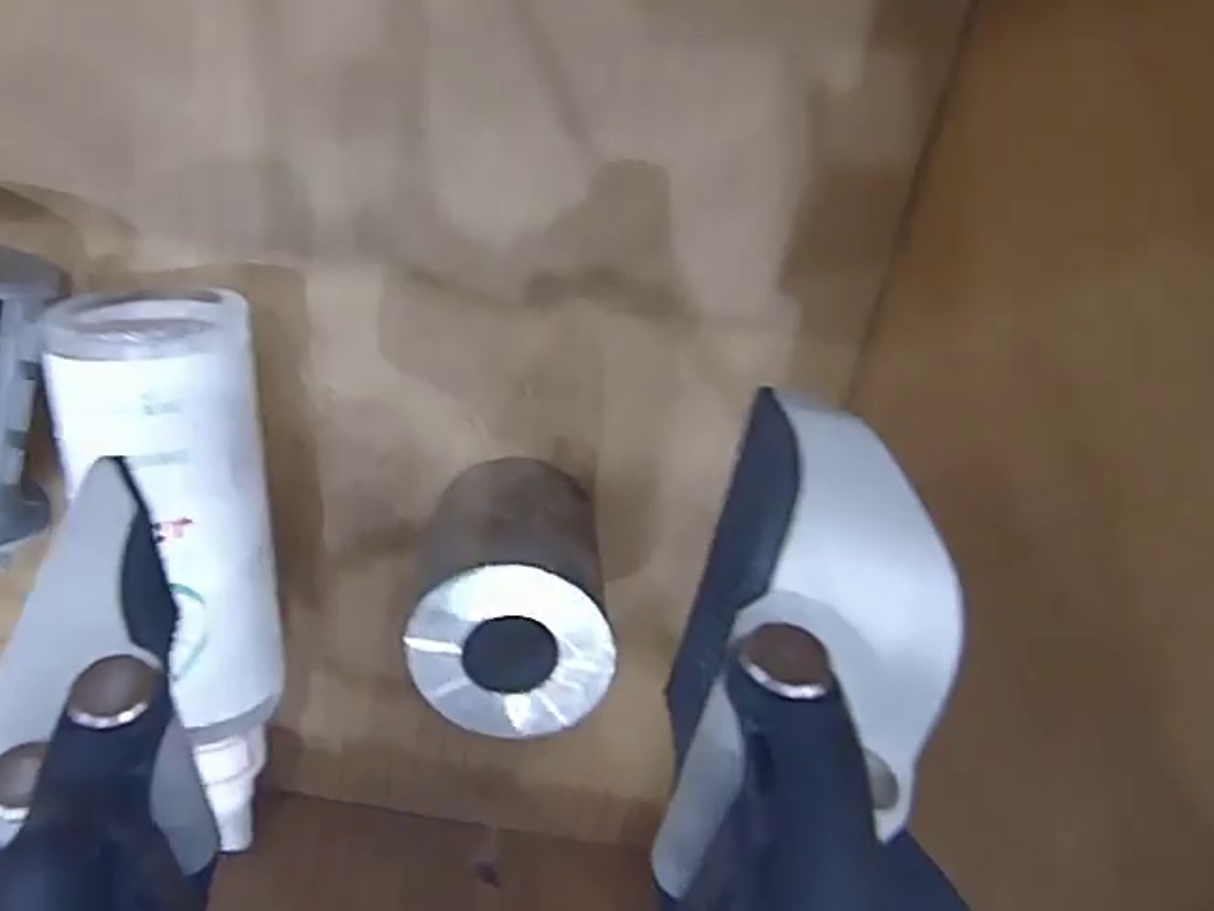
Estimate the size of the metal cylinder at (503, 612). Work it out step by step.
True span ≈ 5.6 cm
Edges: (480, 464), (524, 737)
Span in pixels = √((524 − 480)² + (737 − 464)²) = 277 px
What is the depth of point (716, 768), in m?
0.082
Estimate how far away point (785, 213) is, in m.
0.185
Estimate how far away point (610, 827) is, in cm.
24.0
